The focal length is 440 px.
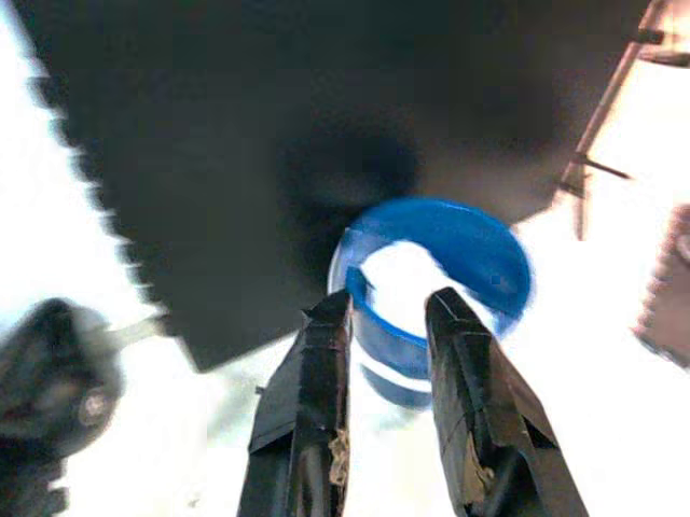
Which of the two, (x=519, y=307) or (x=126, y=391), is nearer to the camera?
(x=519, y=307)

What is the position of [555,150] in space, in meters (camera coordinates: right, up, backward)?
(0.408, 0.199, -0.846)

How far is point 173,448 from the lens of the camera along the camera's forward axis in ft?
2.444

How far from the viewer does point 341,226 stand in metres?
0.693

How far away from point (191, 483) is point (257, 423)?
0.764m

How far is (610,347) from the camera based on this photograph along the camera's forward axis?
0.864 metres

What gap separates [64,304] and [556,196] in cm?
99.3

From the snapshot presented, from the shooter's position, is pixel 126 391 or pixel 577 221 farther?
pixel 577 221

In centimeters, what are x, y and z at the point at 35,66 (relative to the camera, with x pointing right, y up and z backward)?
(-26.5, 15.9, -37.3)

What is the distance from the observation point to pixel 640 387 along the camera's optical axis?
2.651ft

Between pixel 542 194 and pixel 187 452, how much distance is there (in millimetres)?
848

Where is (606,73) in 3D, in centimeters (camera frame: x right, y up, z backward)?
(45.8, 31.4, -76.4)

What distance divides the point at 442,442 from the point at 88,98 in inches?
17.77

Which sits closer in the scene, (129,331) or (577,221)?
(129,331)

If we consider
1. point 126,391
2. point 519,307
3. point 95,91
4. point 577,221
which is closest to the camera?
point 95,91

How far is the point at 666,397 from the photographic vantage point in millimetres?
793

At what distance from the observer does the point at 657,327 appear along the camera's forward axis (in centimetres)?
88.9

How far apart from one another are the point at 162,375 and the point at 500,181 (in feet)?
2.424

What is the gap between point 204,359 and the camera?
75.6 cm

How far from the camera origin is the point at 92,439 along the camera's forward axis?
0.744 m

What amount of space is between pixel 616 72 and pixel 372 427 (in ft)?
2.499

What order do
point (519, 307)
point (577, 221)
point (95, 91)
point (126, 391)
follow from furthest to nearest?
point (577, 221) > point (126, 391) > point (519, 307) > point (95, 91)

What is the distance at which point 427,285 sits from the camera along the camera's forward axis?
2.369 ft
